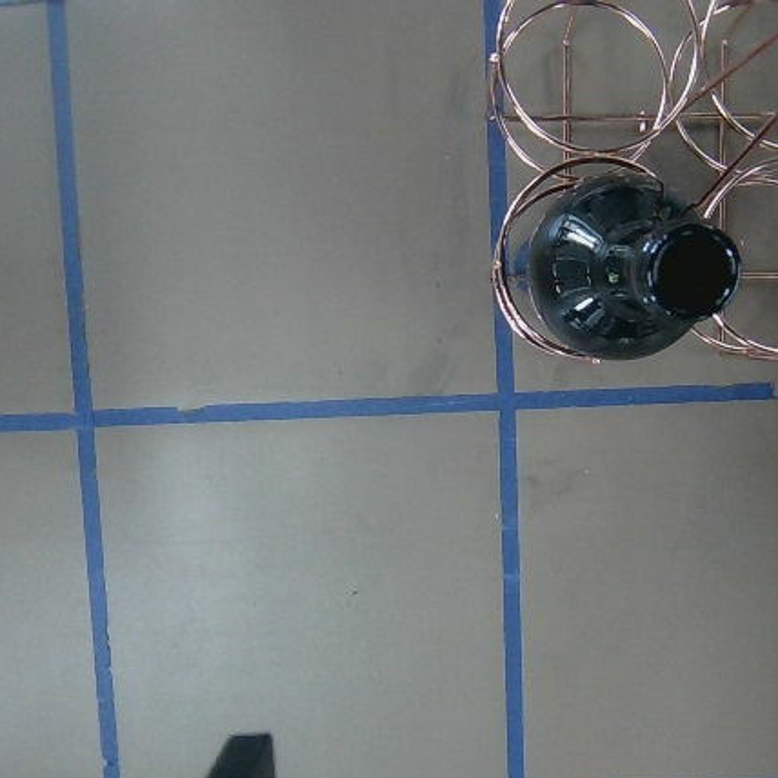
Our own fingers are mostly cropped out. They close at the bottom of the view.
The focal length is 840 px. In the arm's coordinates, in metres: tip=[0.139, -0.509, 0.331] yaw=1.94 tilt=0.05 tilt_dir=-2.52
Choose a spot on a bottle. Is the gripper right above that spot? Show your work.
Bottle: pixel (648, 295)
Going straight down, the gripper lands at: (494, 512)
Error right in the picture ≈ 0.039 m
Error up in the picture ≈ 0.094 m
Picture right, in the arm's axes = (cos(yaw), sin(yaw)) = (cos(1.94), sin(1.94)) = (-0.361, 0.933)
Picture up, in the arm's axes = (-sin(yaw), cos(yaw)) = (-0.933, -0.361)
Move = error right × picture right + error up × picture up = 0.039 × (-0.361, 0.933) + 0.094 × (-0.933, -0.361) = (-0.102, 0.002) m
Target = tip + move = (0.139, -0.509) + (-0.102, 0.002) = (0.037, -0.507) m
Distance to move = √((-0.102)² + 0.002²) = 0.102 m
Lined up (within 0.02 m)? 0.102 ≥ 0.02, so no
